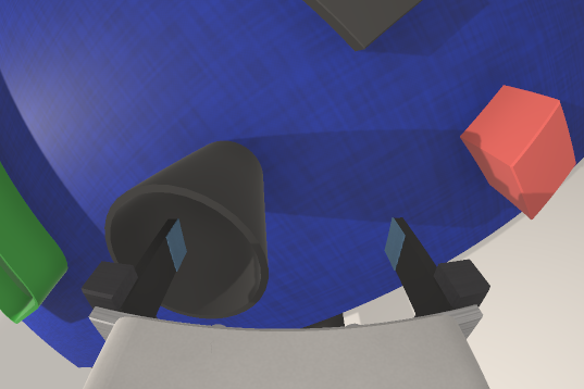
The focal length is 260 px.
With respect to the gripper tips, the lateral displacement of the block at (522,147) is 13 cm right.
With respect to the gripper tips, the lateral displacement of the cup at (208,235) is 5 cm left.
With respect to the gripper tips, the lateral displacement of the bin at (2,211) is 31 cm left.
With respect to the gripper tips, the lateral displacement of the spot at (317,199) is 2 cm right.
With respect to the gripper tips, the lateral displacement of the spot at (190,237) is 6 cm left.
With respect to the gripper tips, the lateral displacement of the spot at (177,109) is 7 cm left.
